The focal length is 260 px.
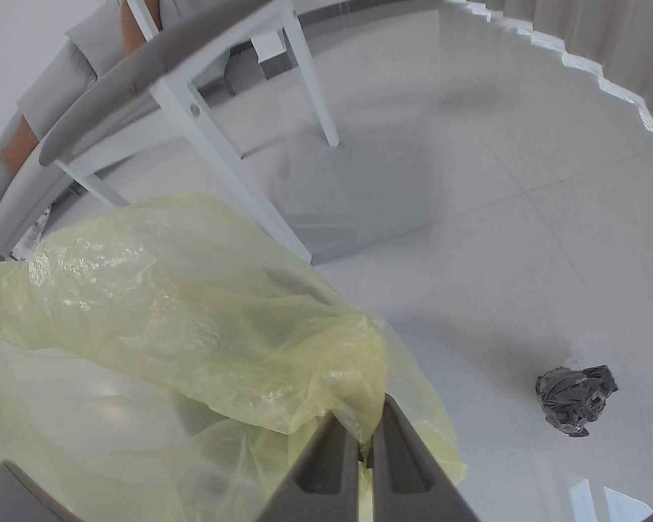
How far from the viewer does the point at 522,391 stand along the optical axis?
32.4cm

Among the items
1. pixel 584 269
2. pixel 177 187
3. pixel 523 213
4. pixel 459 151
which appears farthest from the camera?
pixel 177 187

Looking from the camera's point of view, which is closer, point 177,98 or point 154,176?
point 177,98

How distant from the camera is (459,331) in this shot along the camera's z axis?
1.326 ft

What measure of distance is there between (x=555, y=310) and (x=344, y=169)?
0.572 m

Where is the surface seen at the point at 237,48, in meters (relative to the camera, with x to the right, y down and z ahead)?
(-0.656, -1.450, 1.468)

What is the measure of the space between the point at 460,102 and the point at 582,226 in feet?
1.673

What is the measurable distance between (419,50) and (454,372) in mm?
1191

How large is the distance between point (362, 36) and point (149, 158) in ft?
4.052

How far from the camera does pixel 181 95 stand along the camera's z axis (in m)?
0.224

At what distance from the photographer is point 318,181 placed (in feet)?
2.175

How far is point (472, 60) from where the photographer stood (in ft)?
2.433

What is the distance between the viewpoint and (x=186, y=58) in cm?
20.7

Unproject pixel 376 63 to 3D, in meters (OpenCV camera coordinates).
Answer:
(0.182, -0.797, 0.885)

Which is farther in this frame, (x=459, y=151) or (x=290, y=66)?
(x=290, y=66)

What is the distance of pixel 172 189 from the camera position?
2.959 ft

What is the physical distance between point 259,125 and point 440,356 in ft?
3.091

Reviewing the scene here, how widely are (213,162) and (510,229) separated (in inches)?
21.05

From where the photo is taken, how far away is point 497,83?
0.649 meters

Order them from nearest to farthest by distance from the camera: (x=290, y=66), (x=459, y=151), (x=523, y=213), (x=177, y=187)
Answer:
(x=523, y=213) → (x=459, y=151) → (x=177, y=187) → (x=290, y=66)

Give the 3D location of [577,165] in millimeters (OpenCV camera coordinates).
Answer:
(614, -243, 445)

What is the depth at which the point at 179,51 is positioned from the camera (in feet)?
0.647

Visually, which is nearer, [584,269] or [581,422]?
[581,422]
